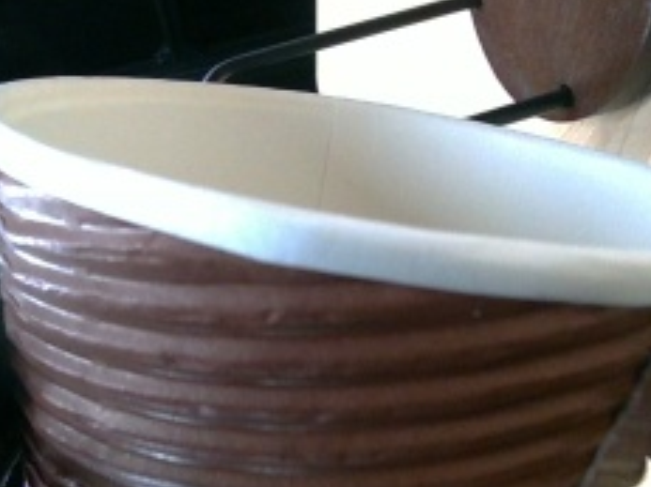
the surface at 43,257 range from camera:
51 millimetres.
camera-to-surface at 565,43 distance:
199 millimetres.
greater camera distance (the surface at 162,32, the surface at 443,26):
The surface at 162,32.
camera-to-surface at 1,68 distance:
1299 millimetres.
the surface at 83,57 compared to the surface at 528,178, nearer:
The surface at 528,178.
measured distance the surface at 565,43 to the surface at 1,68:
1399 millimetres.
